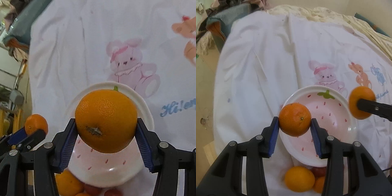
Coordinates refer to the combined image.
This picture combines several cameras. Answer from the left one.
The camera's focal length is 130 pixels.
What would you say the width of the larger orange at (106,123) is? I need it in centimeters. A rough figure will do. 5
